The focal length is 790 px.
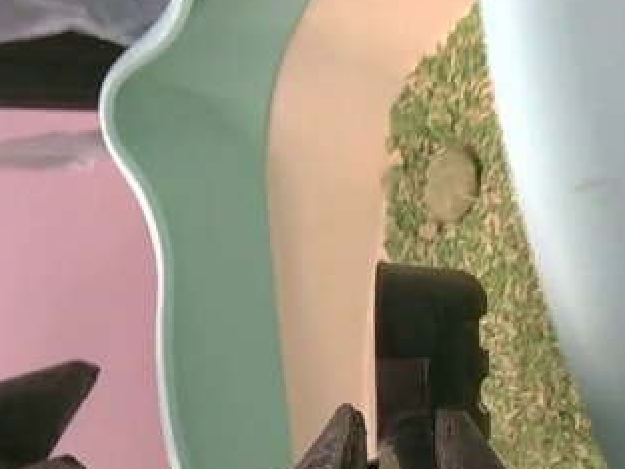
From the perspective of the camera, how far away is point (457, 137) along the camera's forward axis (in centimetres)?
41.0

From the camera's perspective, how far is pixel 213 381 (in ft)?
1.226

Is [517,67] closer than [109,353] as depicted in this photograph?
Yes

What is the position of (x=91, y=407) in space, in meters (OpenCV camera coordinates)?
(-0.229, 0.183, 0.848)

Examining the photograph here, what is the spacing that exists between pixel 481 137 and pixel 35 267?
0.586 m

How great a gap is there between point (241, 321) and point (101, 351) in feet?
1.663

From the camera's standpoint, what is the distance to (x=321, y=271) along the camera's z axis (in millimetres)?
431

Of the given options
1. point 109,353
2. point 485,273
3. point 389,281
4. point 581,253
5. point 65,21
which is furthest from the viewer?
point 109,353

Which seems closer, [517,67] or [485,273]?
[517,67]

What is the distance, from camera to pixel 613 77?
0.404 feet

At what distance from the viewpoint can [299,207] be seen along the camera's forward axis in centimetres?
43.5

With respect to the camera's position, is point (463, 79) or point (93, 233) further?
point (93, 233)

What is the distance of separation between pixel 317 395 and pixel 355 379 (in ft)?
0.078

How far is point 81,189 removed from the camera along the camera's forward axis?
2.865 feet

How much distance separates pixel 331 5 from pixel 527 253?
5.92 inches

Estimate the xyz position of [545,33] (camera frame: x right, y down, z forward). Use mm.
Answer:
(39, -33, 129)

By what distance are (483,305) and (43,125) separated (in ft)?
0.918

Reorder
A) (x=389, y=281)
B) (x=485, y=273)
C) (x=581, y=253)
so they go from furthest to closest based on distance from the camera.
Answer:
(x=485, y=273) > (x=389, y=281) > (x=581, y=253)

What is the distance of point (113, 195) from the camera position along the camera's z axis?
88.5 cm

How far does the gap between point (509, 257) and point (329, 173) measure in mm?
124

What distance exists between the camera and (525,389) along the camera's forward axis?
334 millimetres

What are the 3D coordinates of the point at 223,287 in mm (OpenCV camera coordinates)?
(-42, 27, 394)

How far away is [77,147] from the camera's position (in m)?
0.402
